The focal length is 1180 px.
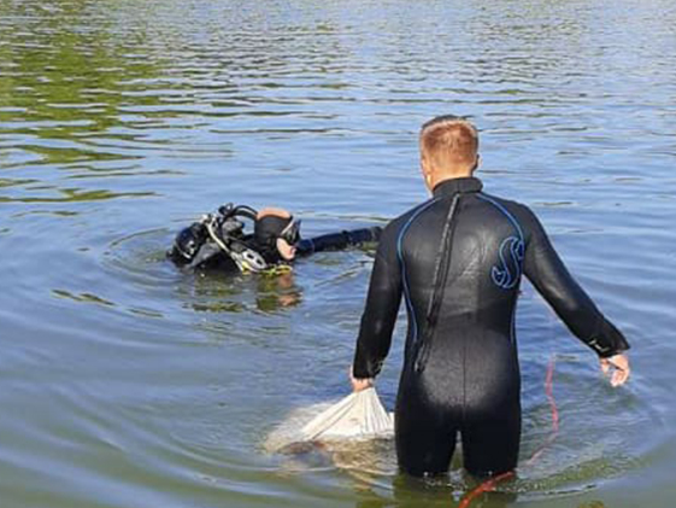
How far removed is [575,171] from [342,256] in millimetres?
4131

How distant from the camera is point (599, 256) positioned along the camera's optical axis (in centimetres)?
1037

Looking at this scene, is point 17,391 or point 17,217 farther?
point 17,217

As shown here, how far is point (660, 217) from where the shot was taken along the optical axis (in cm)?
1156

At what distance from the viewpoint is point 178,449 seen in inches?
259

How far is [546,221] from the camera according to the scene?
11.5 meters

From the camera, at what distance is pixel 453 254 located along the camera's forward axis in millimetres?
5699

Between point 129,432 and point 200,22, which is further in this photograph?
point 200,22

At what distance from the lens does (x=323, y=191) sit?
42.3ft

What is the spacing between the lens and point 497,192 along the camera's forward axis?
41.5 feet

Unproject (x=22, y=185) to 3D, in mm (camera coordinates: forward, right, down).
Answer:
(12509, -3389, -739)

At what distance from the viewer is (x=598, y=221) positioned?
37.7 feet

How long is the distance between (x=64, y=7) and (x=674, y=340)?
23.4m

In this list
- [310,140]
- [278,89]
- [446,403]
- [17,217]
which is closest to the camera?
[446,403]

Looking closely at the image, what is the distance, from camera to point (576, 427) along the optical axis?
707cm

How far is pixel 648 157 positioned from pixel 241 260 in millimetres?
6378

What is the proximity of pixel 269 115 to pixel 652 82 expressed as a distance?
646cm

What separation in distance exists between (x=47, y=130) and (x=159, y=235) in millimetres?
5201

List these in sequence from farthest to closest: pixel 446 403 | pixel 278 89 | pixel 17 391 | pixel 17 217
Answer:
pixel 278 89 → pixel 17 217 → pixel 17 391 → pixel 446 403

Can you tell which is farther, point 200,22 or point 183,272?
point 200,22

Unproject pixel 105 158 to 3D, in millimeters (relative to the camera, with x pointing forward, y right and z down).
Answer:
(13952, -2773, -1134)

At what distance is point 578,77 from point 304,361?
1277 centimetres

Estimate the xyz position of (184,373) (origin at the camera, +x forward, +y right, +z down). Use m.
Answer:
(7.77, -1.02, 0.79)
